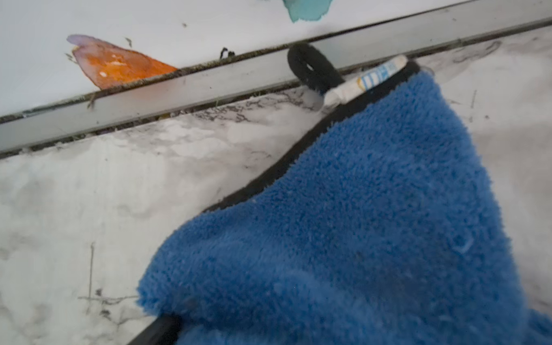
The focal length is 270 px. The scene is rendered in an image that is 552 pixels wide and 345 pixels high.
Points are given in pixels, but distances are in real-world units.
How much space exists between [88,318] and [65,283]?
2.2 centimetres

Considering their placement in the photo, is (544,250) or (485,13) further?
(485,13)

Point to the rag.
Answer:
(353, 207)

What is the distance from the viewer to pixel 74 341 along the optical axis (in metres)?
0.136

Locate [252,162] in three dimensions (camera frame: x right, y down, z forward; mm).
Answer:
(-10, -4, 130)

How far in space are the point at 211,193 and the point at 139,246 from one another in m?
0.043

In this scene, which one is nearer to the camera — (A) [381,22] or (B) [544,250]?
(B) [544,250]

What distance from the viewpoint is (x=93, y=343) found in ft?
0.436

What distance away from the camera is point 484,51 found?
0.110 metres

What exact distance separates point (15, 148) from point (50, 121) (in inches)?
0.98

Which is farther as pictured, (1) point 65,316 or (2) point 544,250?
(1) point 65,316

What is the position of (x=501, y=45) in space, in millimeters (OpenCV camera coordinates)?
(97, -51, 108)

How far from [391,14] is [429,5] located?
1.8 centimetres

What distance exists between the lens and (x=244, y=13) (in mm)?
142

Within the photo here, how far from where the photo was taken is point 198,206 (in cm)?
13.3

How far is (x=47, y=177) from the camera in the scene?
16.7 cm

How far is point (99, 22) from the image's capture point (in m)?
0.149

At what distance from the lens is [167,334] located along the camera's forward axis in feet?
0.253
